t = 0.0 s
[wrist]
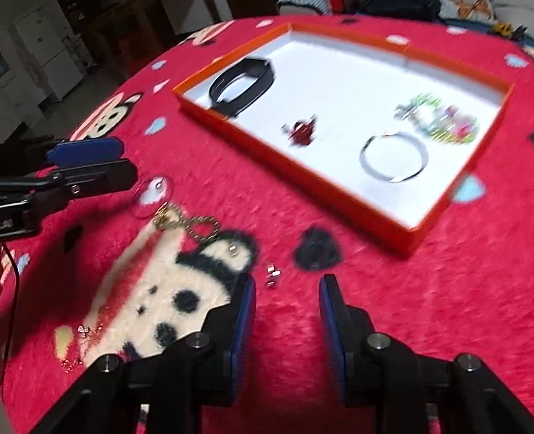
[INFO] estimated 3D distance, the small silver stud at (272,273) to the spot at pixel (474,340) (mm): 125
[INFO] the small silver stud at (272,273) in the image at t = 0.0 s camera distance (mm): 181
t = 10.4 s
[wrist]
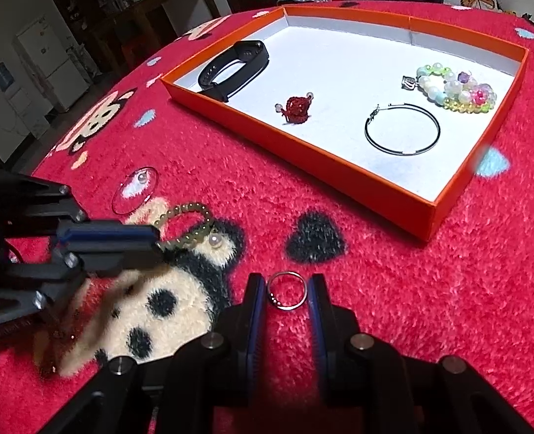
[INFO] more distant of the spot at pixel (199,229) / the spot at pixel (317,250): spot at pixel (199,229)
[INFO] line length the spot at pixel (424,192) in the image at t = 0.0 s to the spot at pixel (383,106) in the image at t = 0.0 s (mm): 99
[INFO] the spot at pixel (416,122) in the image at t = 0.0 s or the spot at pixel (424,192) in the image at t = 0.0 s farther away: spot at pixel (416,122) in the image at t = 0.0 s
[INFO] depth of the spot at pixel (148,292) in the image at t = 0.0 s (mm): 196
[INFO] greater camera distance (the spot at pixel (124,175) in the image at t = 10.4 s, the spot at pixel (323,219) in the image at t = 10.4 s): spot at pixel (124,175) in the image at t = 10.4 s
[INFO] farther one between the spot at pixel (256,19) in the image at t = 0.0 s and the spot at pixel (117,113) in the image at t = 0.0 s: spot at pixel (256,19) in the image at t = 0.0 s
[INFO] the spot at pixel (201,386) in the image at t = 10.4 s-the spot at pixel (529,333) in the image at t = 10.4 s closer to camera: spot at pixel (201,386) in the image at t = 10.4 s
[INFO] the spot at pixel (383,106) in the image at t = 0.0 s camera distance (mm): 238
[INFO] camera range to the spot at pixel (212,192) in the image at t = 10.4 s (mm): 193
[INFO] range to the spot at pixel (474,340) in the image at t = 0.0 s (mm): 122
